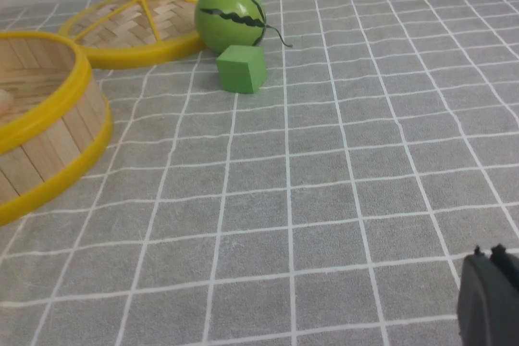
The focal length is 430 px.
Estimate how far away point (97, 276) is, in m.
0.278
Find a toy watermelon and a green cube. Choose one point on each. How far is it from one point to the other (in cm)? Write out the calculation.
Toy watermelon: at (229, 19), depth ≈ 45.7 cm
Green cube: at (240, 61), depth ≈ 41.7 cm
Difference across the image ≈ 5.7 cm
Depth difference = 45.7 - 41.7 = 4.0 cm
Total distance = √(difference across the image² + depth difference²) = √(5.7² + 4.0²) = 7.0 cm
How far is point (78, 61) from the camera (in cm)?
36.9
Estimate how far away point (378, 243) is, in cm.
28.3
